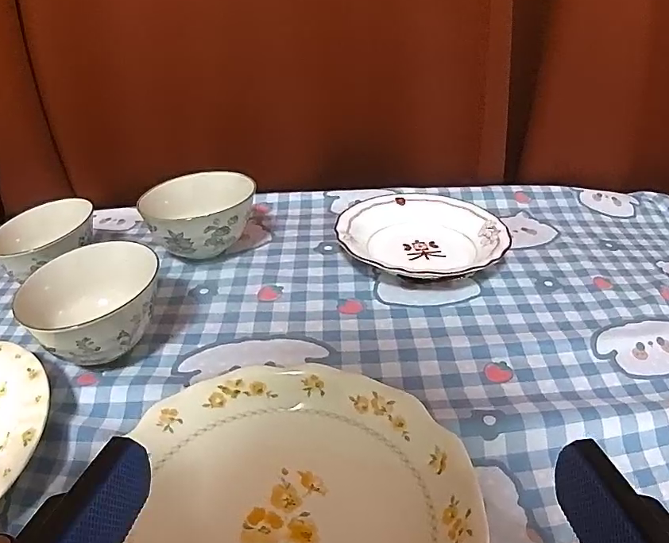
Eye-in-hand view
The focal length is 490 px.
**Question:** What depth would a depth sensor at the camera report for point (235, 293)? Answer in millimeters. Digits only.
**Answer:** 457

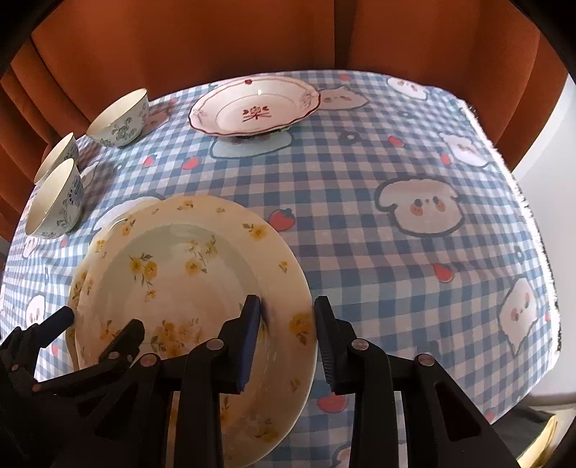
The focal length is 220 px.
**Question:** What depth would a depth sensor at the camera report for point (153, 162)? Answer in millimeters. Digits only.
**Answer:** 249

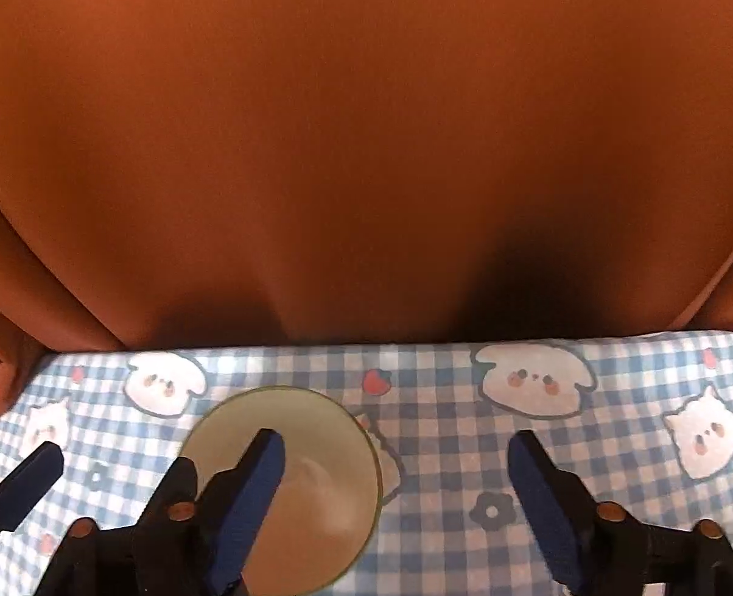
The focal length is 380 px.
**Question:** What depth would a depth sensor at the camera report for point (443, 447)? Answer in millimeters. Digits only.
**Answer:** 253

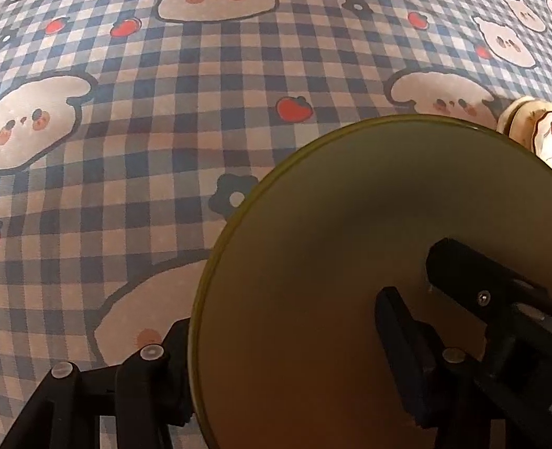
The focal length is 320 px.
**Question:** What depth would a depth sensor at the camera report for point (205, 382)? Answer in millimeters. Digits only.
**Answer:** 74

